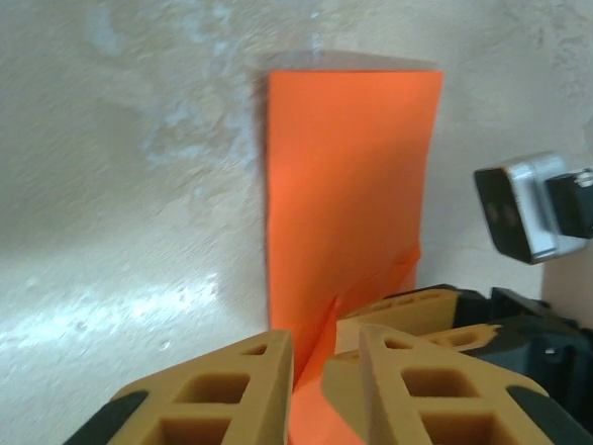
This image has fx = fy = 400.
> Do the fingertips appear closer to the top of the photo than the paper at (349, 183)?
No
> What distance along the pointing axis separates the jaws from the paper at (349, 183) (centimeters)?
About 8.8 centimeters
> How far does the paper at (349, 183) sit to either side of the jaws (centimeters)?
Right: 1.1 centimeters
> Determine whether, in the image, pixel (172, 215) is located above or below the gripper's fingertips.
Above
